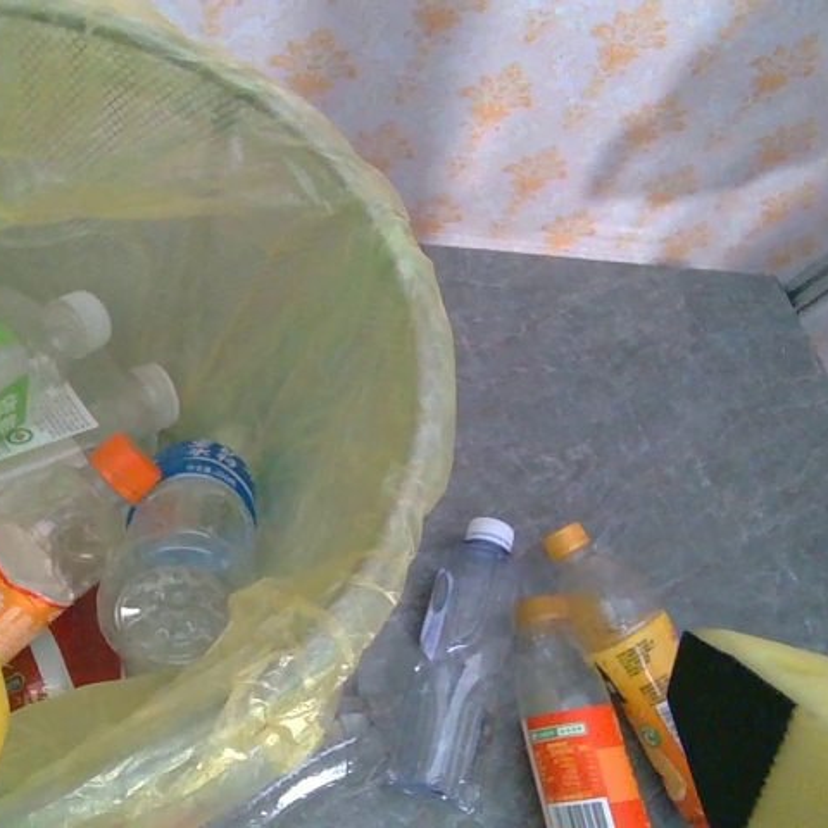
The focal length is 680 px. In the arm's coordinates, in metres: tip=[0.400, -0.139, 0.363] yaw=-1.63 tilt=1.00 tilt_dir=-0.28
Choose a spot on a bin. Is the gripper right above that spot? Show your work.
Bin: at (42, 147)
Where the gripper would land: (242, 715)
Gap right in the picture ≈ -0.088 m
Gap up in the picture ≈ 0.218 m
Picture right, in the arm's axes = (cos(yaw), sin(yaw)) = (cos(-1.63), sin(-1.63)) = (-0.059, -0.998)
Picture up, in the arm's axes = (-sin(yaw), cos(yaw)) = (0.998, -0.059)
Move = gap right * picture right + gap up * picture up = -0.088 * (-0.059, -0.998) + 0.218 * (0.998, -0.059) = (0.223, 0.075) m
Target = tip + move = (0.400, -0.139) + (0.223, 0.075) = (0.623, -0.064) m
Distance to move = sqrt(0.223^2 + 0.075^2) = 0.235 m
Lined up (within 0.02 m)? 0.235 >= 0.02, so no
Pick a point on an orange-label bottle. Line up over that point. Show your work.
Orange-label bottle: at (585, 780)
Where the gripper would land: (242, 715)
Gap right in the picture ≈ 0.244 m
Gap up in the picture ≈ -0.009 m
Picture right, in the arm's axes = (cos(yaw), sin(yaw)) = (cos(-1.63), sin(-1.63)) = (-0.059, -0.998)
Picture up, in the arm's axes = (-sin(yaw), cos(yaw)) = (0.998, -0.059)
Move = gap right * picture right + gap up * picture up = 0.244 * (-0.059, -0.998) + (-0.009) * (0.998, -0.059) = (-0.023, -0.243) m
Target = tip + move = (0.400, -0.139) + (-0.023, -0.243) = (0.377, -0.382) m
Distance to move = sqrt((-0.023)^2 + (-0.243)^2) = 0.244 m
Lined up before the move (within 0.02 m)? 0.244 >= 0.02, so no
